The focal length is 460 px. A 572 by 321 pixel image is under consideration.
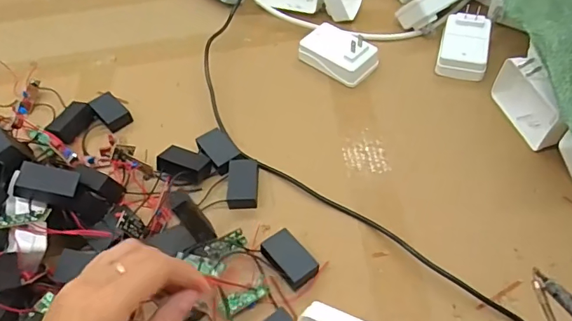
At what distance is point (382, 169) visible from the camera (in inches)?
18.62

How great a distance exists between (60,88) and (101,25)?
145mm

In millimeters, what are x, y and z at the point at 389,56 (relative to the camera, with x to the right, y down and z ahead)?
(129, -129, 571)

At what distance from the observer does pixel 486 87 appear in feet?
1.733

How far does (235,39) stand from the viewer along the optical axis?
23.78 inches

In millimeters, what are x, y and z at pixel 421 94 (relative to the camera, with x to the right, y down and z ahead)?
(156, -76, 531)

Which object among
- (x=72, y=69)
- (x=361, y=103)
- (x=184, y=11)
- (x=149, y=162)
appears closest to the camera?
(x=149, y=162)

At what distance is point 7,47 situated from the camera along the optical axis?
64.6cm

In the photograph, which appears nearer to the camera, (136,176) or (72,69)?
(136,176)

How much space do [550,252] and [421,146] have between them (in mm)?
154

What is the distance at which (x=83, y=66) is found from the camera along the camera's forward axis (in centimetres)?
61.0

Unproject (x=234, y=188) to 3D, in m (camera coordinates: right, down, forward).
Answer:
(-0.051, 0.028, 0.457)

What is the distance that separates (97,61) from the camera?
24.31 inches

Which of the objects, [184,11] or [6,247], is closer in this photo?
[6,247]

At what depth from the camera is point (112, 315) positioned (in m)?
0.259

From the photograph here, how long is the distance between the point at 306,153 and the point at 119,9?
1.331ft

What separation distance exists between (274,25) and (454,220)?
1.145ft

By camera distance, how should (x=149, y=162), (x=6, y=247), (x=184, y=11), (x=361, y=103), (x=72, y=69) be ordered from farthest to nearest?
(x=184, y=11), (x=72, y=69), (x=361, y=103), (x=149, y=162), (x=6, y=247)

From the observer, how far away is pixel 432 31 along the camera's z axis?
592mm

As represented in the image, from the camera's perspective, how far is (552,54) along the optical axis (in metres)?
0.430

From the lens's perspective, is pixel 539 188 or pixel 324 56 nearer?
pixel 539 188

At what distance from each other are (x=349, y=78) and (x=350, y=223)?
0.192 metres

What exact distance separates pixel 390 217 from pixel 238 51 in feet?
0.973
